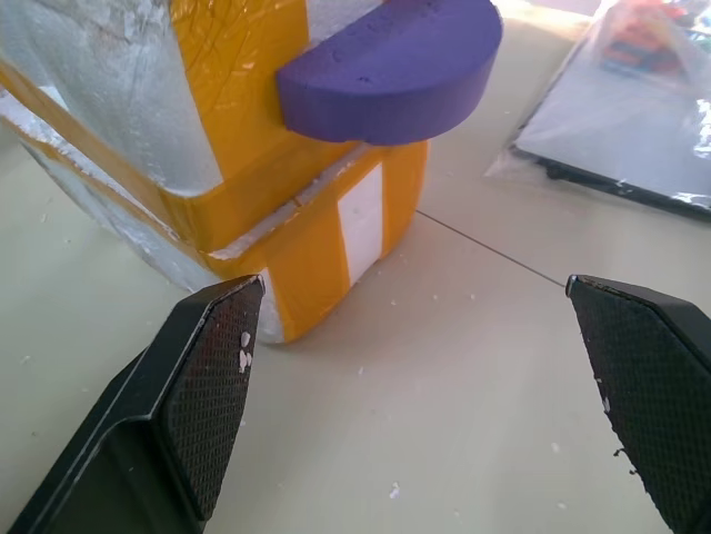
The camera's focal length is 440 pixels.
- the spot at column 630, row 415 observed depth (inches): 3.1
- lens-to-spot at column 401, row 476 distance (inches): 8.6
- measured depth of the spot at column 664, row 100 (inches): 15.7
